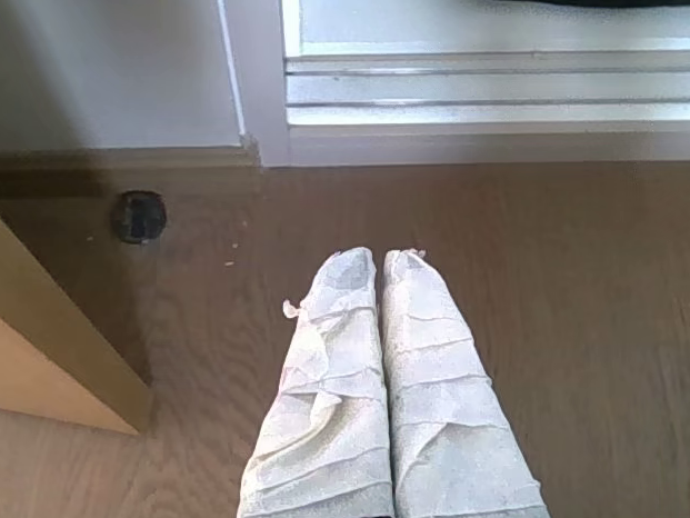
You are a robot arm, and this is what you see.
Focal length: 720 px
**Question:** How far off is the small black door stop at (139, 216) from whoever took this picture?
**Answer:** The small black door stop at (139, 216) sits about 80.1cm away.

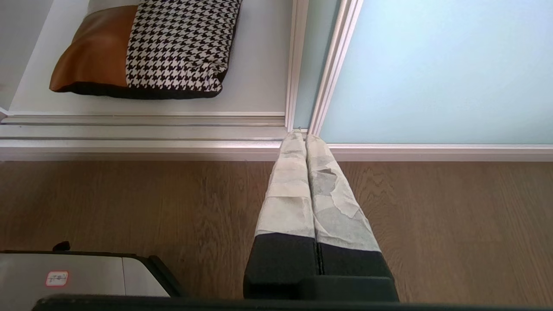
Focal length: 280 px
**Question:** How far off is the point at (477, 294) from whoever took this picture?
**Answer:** The point at (477, 294) sits about 67.1cm away.

